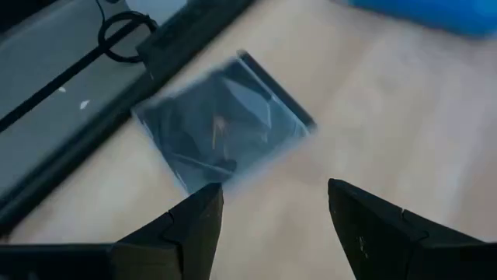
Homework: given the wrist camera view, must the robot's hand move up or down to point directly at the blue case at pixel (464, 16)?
Up
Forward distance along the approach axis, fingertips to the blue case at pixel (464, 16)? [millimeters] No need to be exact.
Approximately 239 millimetres
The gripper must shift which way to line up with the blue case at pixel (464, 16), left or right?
Right
